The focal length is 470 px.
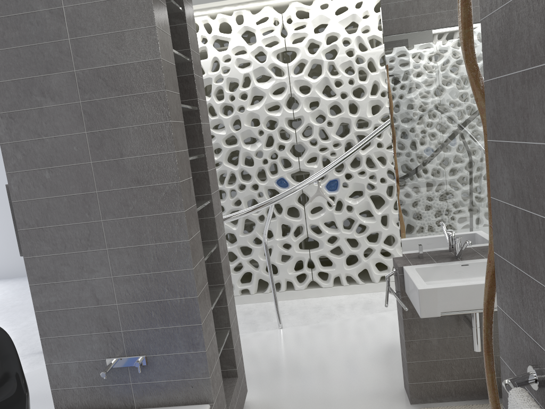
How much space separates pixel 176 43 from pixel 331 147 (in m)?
2.65

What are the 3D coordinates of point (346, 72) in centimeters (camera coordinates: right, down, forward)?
(92, -165, 590)

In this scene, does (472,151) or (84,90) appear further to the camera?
(472,151)

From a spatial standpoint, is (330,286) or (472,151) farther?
(330,286)

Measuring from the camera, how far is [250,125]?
502cm

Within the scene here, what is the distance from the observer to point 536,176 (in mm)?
865

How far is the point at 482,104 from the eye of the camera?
1284mm

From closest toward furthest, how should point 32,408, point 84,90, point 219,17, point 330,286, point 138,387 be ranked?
point 84,90 < point 138,387 < point 32,408 < point 219,17 < point 330,286

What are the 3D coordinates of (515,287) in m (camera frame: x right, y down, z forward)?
(0.53, 0.18, 1.02)

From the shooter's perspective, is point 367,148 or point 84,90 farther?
point 367,148

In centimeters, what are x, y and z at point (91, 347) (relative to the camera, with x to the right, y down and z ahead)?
(-86, 68, 225)

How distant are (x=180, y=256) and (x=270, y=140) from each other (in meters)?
4.14

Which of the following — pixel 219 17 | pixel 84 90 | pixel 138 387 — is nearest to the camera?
pixel 84 90

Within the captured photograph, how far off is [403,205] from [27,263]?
1995 millimetres

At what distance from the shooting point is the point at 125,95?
2049mm

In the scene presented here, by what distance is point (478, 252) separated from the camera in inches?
108

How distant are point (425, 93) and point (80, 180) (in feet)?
6.12

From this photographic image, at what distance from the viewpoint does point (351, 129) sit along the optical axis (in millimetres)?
4906

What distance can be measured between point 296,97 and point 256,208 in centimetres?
164

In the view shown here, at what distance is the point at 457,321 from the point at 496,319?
0.69 ft

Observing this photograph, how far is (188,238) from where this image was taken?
6.98 feet

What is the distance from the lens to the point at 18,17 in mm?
2035

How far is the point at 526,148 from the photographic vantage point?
894 millimetres
